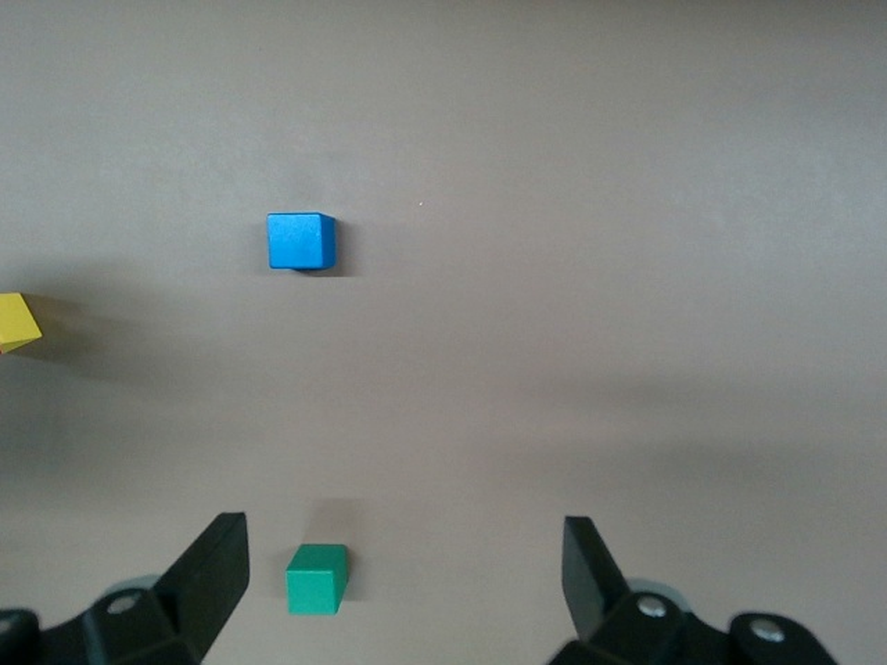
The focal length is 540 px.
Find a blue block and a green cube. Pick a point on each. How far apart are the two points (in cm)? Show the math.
Blue block: at (300, 236), depth ≈ 47.7 cm
Green cube: at (319, 567), depth ≈ 53.5 cm
Difference in the image plane ≈ 32.1 cm
Depth difference = 53.5 − 47.7 = 5.8 cm
Distance = √(difference in the image plane² + depth difference²) = √(32.1² + 5.8²) = 32.6 cm
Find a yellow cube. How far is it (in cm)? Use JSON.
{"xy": [20, 329], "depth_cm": 52.6}
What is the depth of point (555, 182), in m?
0.514
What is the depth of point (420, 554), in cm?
57.5
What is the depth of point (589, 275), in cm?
52.6
